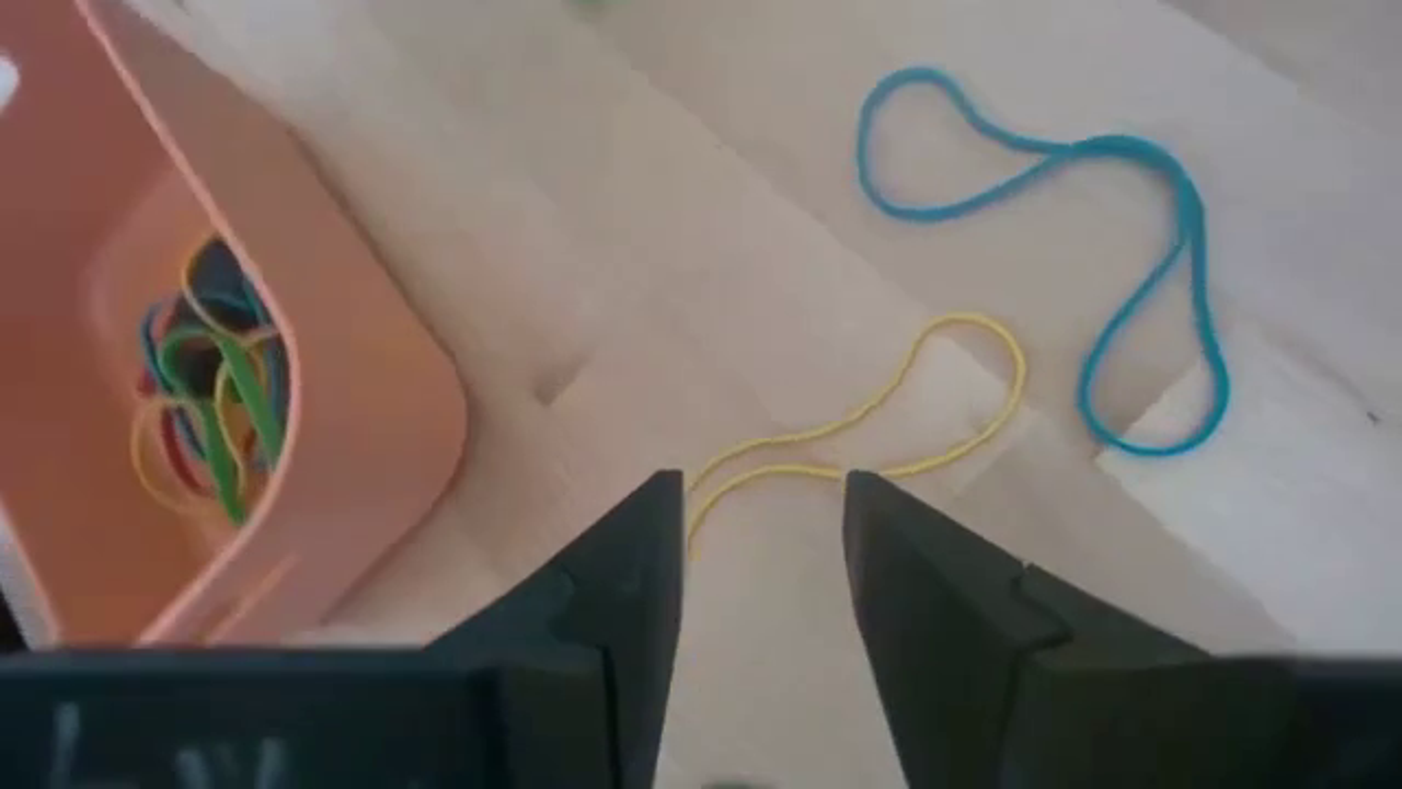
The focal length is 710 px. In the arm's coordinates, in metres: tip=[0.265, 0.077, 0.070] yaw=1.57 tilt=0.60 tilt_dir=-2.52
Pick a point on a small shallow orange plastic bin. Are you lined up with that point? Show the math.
Small shallow orange plastic bin: pixel (119, 128)
Spot straight below the gripper: (854, 498)
Error right in the picture ≈ -0.255 m
Error up in the picture ≈ 0.130 m
Picture right, in the arm's axes = (cos(yaw), sin(yaw)) = (cos(1.57), sin(1.57)) = (0.001, 1.000)
Picture up, in the arm's axes = (-sin(yaw), cos(yaw)) = (-1.000, 0.001)
Move = error right × picture right + error up × picture up = -0.255 × (0.001, 1.000) + 0.130 × (-1.000, 0.001) = (-0.130, -0.255) m
New position = tip + move = (0.265, 0.077) + (-0.130, -0.255) = (0.135, -0.178) m
Distance to move = √((-0.130)² + (-0.255)²) = 0.286 m
Lined up (within 0.02 m)? 0.286 ≥ 0.02, so no
